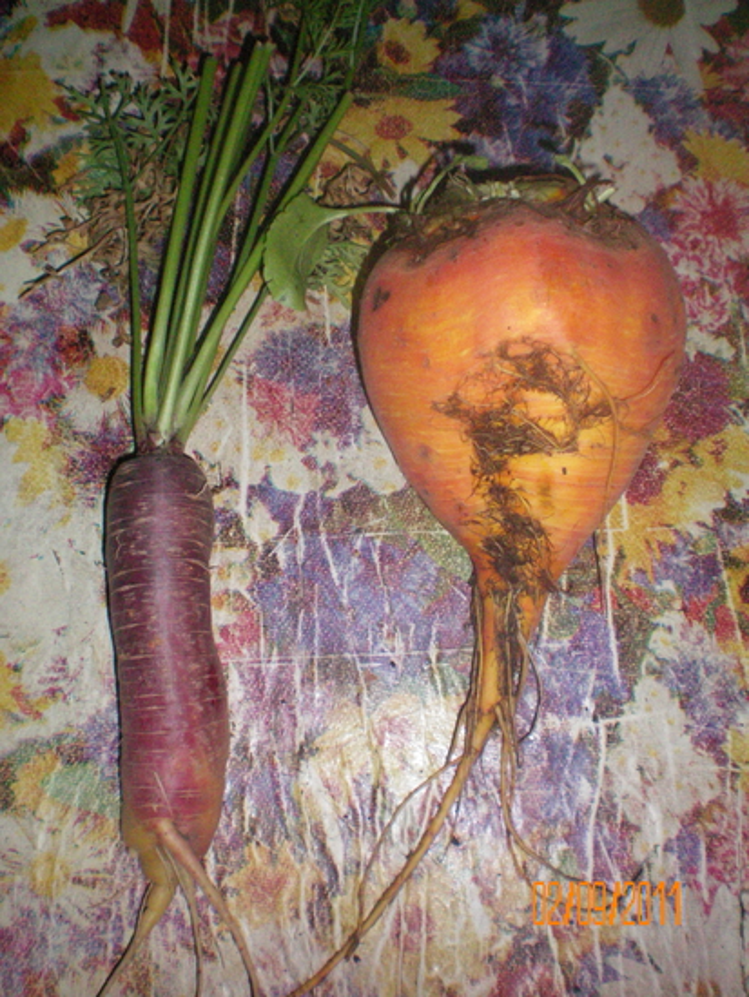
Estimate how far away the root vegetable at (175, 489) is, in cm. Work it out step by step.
Opposite edges: (212, 55), (200, 992)
Real size ≈ 33.6 cm
Apparent size = √((212 - 200)² + (992 - 55)²) = 937 px
Focal length ≈ 1100 px
Depth = focal length · real size / apparent size = 1100 · 33.6 / 937 = 39.4 cm
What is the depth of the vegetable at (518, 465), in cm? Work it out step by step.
Opposite edges: (444, 184), (374, 924)
Real size ≈ 23.8 cm
Apparent size = √((444 - 374)² + (924 - 184)²) = 743 px
Depth = focal length · real size / apparent size = 1100 · 23.8 / 743 = 35.2 cm
